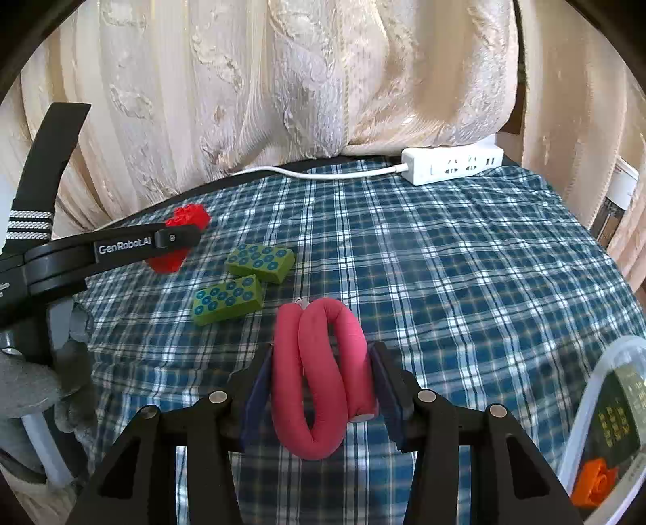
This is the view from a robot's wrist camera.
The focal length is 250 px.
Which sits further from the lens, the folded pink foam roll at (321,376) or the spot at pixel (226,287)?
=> spot at pixel (226,287)
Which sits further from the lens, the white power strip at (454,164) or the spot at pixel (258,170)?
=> spot at pixel (258,170)
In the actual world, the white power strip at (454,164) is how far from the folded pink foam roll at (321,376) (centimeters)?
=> 32
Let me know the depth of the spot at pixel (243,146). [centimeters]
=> 33
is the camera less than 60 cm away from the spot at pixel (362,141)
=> yes
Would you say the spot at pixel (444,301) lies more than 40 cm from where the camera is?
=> no
